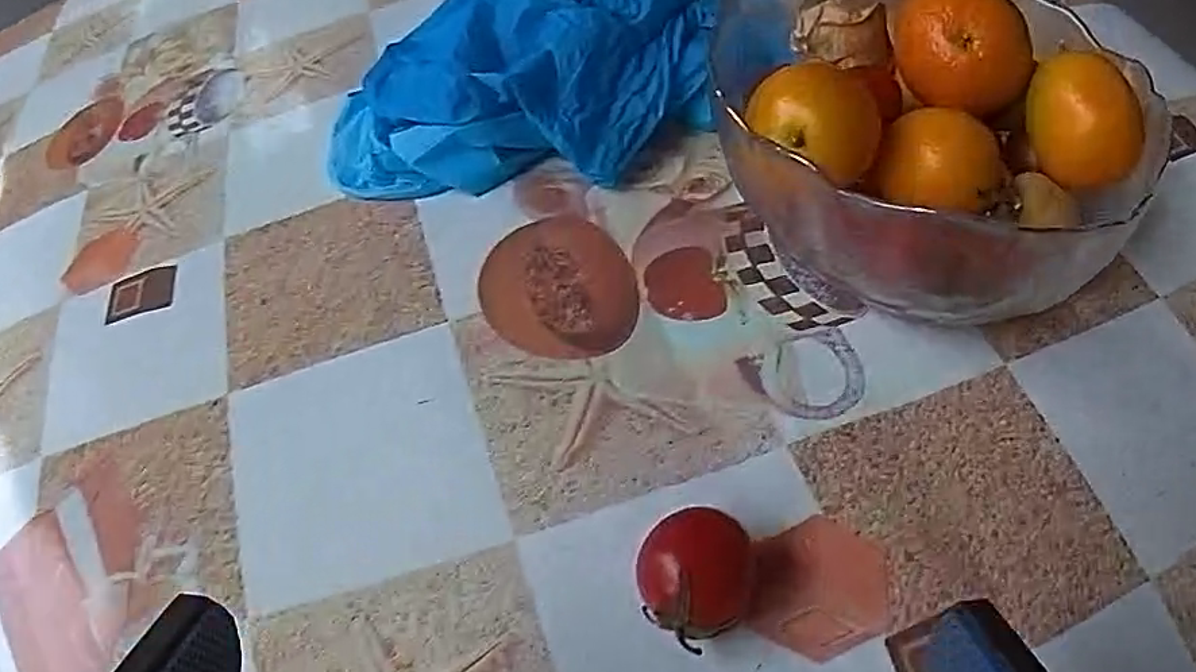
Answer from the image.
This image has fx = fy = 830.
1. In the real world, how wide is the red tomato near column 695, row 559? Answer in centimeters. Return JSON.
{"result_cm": 2.3}
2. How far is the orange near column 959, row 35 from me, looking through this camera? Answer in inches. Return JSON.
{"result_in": 7.4}
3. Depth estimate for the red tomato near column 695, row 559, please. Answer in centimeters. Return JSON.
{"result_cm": 15.0}
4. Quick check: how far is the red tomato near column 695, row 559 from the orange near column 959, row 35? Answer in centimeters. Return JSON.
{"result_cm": 14.8}
